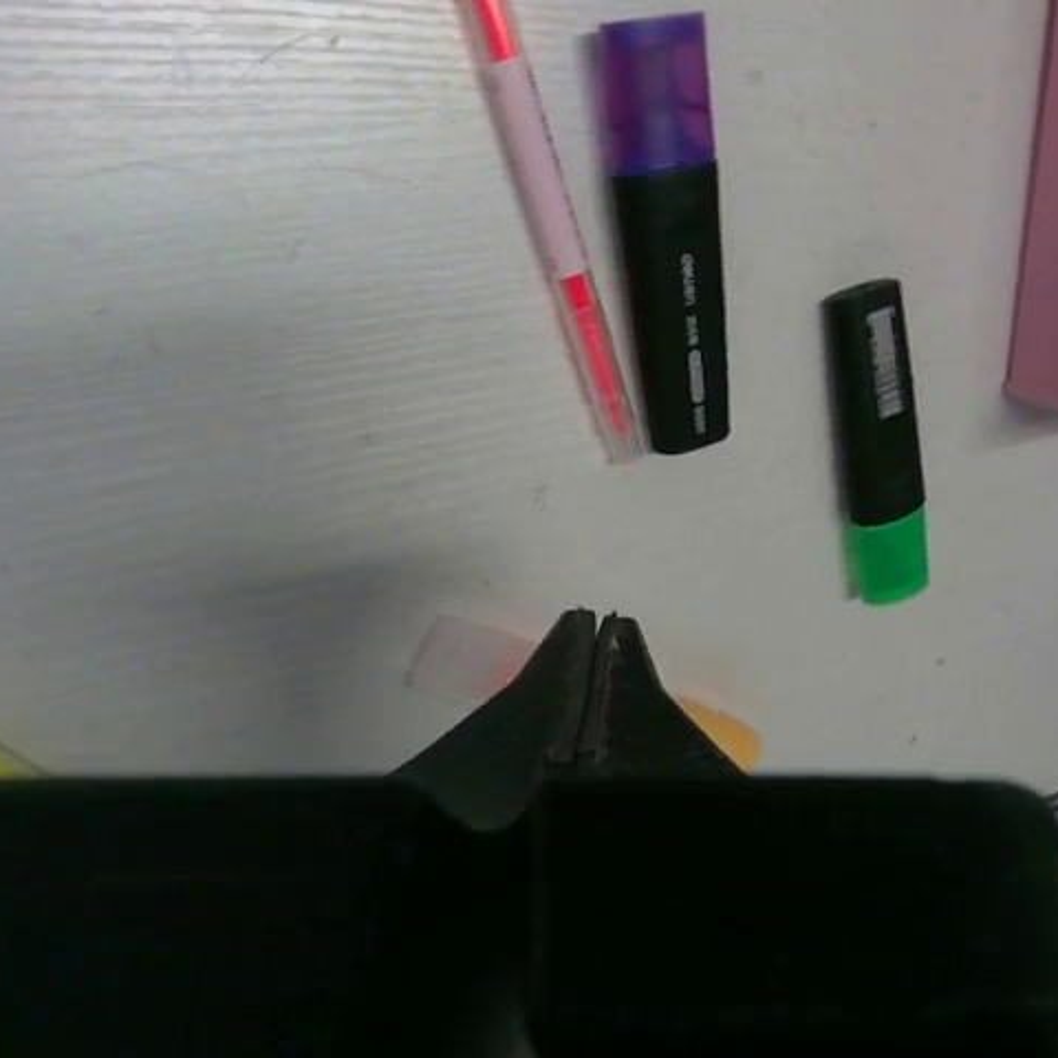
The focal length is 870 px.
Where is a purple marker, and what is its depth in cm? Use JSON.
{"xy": [651, 56], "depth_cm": 19.1}
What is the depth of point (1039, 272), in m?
0.277
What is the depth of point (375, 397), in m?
0.205
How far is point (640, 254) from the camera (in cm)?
21.2
